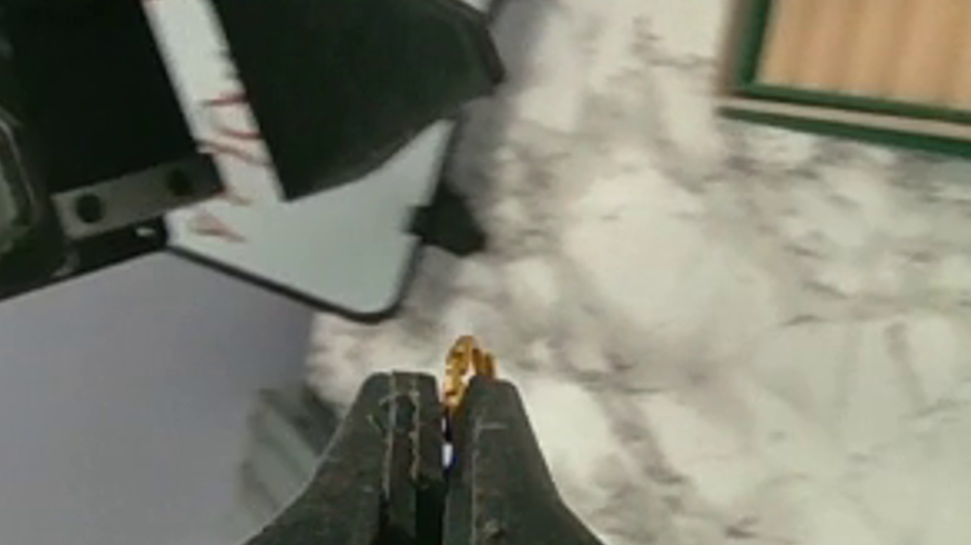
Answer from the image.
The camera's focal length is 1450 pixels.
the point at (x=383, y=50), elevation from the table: 182 mm.
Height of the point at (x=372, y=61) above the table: 183 mm.
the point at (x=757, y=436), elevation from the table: 0 mm.
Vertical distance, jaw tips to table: 213 mm.
